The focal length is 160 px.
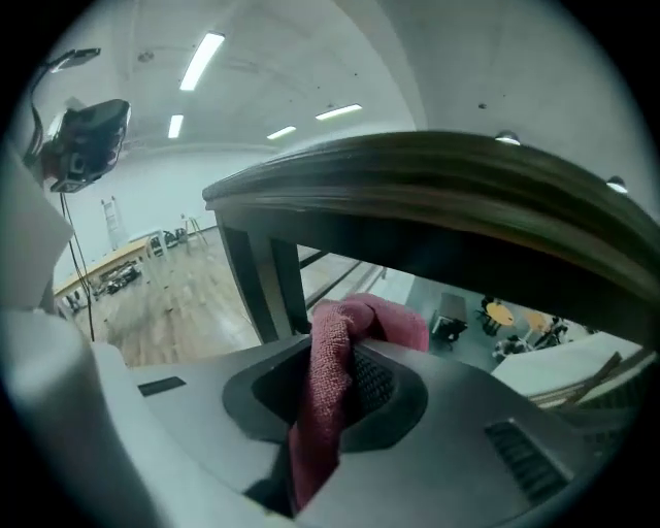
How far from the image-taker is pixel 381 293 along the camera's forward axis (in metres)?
1.44

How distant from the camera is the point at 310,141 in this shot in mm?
5376

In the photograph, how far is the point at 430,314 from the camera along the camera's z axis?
509.4 centimetres

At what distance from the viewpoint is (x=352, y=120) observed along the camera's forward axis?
13.473ft

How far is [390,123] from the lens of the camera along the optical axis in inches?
141.55

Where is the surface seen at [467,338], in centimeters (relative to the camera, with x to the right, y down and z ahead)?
(459.2, 255.2, 385.3)

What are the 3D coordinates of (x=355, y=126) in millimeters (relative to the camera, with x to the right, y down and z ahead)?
(882, -4499, 4213)

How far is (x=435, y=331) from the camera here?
13.543ft

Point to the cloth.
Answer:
(336, 352)

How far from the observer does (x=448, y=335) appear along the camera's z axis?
3629 millimetres

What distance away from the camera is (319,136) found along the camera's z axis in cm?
507.7
